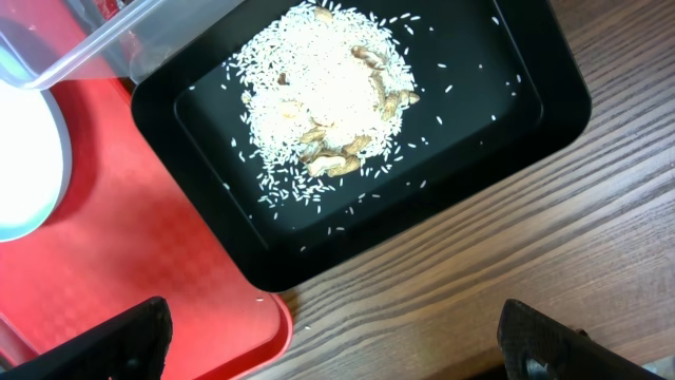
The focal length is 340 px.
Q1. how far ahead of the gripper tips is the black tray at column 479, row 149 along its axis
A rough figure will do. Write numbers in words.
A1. eighteen centimetres

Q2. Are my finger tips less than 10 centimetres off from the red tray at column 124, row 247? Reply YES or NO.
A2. NO

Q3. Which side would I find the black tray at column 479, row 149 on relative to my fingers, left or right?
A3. right

